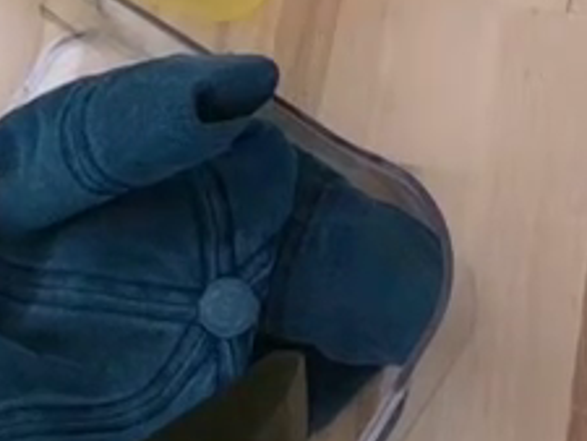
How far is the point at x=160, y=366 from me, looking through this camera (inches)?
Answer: approx. 10.0 in
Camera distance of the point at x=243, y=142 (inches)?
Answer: approx. 10.0 in
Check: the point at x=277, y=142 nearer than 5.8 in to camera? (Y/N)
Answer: N
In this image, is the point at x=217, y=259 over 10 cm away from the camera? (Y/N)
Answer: Y
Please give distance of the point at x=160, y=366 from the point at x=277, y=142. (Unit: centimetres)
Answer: approx. 7.5 cm
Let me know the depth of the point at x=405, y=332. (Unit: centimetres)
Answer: approx. 26.2 cm
